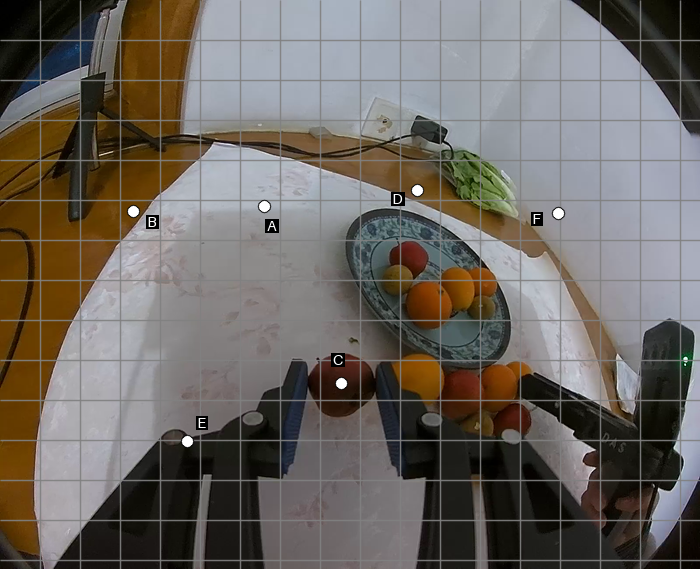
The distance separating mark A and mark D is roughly 26.2 cm.
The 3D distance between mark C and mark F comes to 72.2 cm.
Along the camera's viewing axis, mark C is 11.3 cm out.
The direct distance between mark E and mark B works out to 22.1 cm.
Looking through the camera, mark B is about 18.2 cm away.
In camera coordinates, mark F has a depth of 49.1 cm.
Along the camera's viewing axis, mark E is 6.6 cm out.
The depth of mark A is 22.7 cm.
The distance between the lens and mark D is 38.4 cm.
